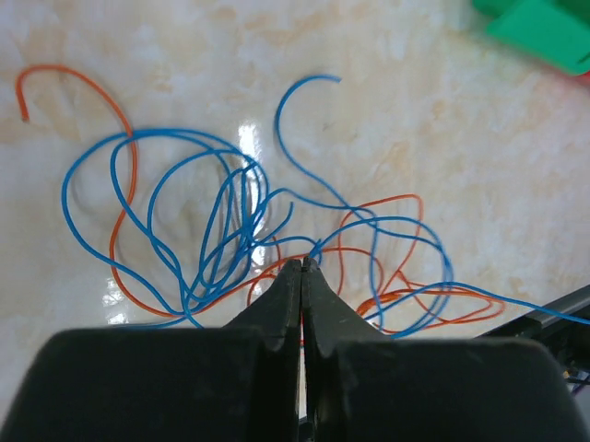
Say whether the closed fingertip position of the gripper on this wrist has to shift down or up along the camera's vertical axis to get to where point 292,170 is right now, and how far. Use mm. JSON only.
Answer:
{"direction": "up", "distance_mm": 48}

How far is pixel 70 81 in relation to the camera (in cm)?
14.4

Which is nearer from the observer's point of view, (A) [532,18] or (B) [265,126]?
(B) [265,126]

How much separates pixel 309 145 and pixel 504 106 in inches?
7.43

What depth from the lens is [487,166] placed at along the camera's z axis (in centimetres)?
29.5

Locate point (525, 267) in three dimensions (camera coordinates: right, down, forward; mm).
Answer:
(229, 47, 363)

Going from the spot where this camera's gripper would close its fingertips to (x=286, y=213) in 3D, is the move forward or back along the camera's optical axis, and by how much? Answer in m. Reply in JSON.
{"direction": "forward", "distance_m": 0.059}

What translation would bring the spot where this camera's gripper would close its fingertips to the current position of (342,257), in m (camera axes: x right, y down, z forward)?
(0.027, 0.004, 0.088)

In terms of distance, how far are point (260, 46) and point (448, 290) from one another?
9.51 inches

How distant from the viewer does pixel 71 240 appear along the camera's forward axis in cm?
15.6

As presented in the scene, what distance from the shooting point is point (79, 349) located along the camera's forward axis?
3.3cm

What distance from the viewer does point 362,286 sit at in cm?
25.2

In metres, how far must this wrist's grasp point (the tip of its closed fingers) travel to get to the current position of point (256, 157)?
0.073

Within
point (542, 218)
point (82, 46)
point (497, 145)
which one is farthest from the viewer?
point (542, 218)

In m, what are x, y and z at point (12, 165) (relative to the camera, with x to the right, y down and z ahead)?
(-0.114, -0.022, 0.141)

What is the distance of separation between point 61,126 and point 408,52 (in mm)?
199

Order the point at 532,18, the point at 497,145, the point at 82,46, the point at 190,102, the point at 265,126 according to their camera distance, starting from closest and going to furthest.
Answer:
the point at 82,46 < the point at 190,102 < the point at 265,126 < the point at 532,18 < the point at 497,145

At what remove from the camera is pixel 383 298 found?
265 millimetres

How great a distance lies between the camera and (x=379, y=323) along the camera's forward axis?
0.269 m

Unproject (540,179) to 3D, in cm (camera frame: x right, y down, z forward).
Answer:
(23.1, -4.1, 34.2)

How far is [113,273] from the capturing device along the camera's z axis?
0.168 meters

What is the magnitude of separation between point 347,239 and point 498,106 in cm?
17.3

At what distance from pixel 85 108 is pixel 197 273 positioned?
0.303 ft

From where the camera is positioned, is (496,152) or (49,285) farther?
(496,152)

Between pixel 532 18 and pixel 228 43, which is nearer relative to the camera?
pixel 228 43

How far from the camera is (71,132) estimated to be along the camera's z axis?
0.148 meters
